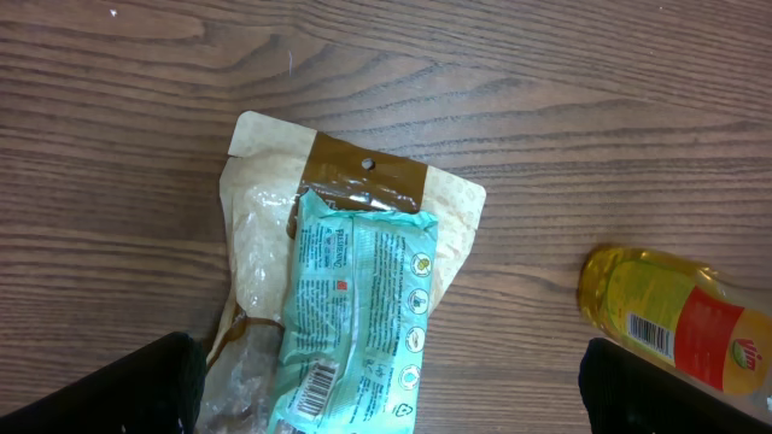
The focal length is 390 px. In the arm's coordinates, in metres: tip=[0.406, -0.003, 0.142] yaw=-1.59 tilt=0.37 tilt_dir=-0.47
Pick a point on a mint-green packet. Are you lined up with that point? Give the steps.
Mint-green packet: pixel (363, 257)
Where the gripper would land: (349, 259)
Error right in the image ~ 0.008 m
Error up in the image ~ 0.001 m
Image right, in the arm's axes = (cos(yaw), sin(yaw)) = (cos(-1.59), sin(-1.59)) = (-0.019, -1.000)
Image up, in the arm's axes = (-sin(yaw), cos(yaw)) = (1.000, -0.019)
Move = error right * image right + error up * image up = 0.008 * (-0.019, -1.000) + 0.001 * (1.000, -0.019) = (0.001, -0.008) m
Target = tip + move = (0.406, -0.003) + (0.001, -0.008) = (0.407, -0.011) m
Length of the move = sqrt(0.001**2 + (-0.008)**2) = 0.008 m
Lined up (within 0.02 m)? 0.008 < 0.02, so yes
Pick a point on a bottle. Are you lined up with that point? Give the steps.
Bottle: pixel (658, 299)
Where the gripper would land: (349, 259)
Error right in the image ~ 0.170 m
Error up in the image ~ -0.025 m
Image right, in the arm's axes = (cos(yaw), sin(yaw)) = (cos(-1.59), sin(-1.59)) = (-0.019, -1.000)
Image up, in the arm's axes = (-sin(yaw), cos(yaw)) = (1.000, -0.019)
Move = error right * image right + error up * image up = 0.170 * (-0.019, -1.000) + (-0.025) * (1.000, -0.019) = (-0.028, -0.170) m
Target = tip + move = (0.406, -0.003) + (-0.028, -0.170) = (0.378, -0.173) m
Length of the move = sqrt((-0.028)**2 + (-0.170)**2) = 0.172 m
Lined up (within 0.02 m)? 0.172 >= 0.02, so no
